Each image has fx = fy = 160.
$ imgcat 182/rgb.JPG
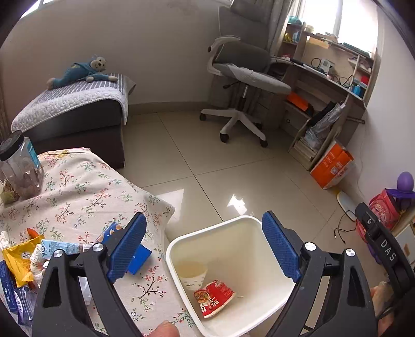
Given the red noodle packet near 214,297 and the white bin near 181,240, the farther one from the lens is the red noodle packet.
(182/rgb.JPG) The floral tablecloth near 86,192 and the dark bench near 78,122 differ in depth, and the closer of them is the floral tablecloth.
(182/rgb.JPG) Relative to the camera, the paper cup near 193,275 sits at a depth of 39.1 centimeters.
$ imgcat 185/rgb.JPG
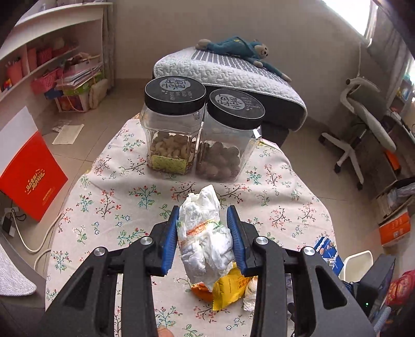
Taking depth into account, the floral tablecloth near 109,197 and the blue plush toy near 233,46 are 77.7 centimeters apart.
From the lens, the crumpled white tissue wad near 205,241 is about 8.6 centimeters away.
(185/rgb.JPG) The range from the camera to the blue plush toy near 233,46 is 57.6 centimeters.
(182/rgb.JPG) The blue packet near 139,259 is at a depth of 21.4 centimeters.
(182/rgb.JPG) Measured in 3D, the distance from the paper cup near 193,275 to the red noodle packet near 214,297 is 9.1 centimeters.
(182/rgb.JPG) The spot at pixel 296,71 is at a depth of 105.7 centimeters.
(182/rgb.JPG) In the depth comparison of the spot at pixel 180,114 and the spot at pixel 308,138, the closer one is the spot at pixel 308,138.
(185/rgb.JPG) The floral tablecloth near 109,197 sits 25.7 centimeters from the camera.
